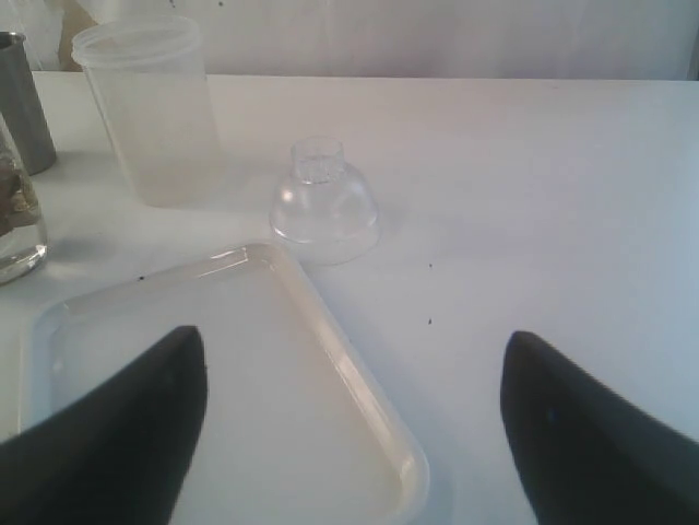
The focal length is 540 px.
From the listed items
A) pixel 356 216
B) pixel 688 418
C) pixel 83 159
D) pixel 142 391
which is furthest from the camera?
pixel 83 159

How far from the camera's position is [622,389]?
297 millimetres

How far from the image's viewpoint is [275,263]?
16.02 inches

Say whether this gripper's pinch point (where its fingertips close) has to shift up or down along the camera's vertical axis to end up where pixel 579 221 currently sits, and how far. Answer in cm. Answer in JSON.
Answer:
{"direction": "up", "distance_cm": 4.7}

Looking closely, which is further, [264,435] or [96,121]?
[96,121]

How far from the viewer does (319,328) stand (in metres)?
0.345

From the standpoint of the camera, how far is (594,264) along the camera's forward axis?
1.265ft

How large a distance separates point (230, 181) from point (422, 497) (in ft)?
1.160

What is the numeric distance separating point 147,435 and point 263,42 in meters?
0.718

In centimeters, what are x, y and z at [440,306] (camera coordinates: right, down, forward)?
(6.2, 4.6, 36.1)

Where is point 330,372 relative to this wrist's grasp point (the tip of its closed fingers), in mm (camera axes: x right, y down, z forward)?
(-12, 45, 199)

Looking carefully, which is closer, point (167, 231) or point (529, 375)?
point (529, 375)

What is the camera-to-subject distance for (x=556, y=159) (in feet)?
1.687

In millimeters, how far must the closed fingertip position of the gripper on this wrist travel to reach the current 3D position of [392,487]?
164

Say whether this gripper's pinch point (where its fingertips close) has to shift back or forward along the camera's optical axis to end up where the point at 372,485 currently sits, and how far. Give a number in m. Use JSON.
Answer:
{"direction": "forward", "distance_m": 0.140}

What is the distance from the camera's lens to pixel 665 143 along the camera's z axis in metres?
0.524

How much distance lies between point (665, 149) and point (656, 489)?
53.5cm

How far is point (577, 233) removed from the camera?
16.42 inches

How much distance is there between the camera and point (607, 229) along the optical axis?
1.372ft

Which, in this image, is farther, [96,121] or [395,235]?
[96,121]

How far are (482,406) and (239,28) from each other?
2.012 ft

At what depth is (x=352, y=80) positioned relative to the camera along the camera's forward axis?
0.738 metres

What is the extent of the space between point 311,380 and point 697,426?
203 mm

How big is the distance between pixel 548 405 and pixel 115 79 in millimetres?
407

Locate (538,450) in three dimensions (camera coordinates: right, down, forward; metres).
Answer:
(0.036, 0.039, 0.101)

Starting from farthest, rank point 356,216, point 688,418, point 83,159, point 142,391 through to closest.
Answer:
point 83,159, point 356,216, point 688,418, point 142,391

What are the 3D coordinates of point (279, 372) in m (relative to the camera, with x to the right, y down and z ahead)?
(-0.041, 0.080, 0.322)
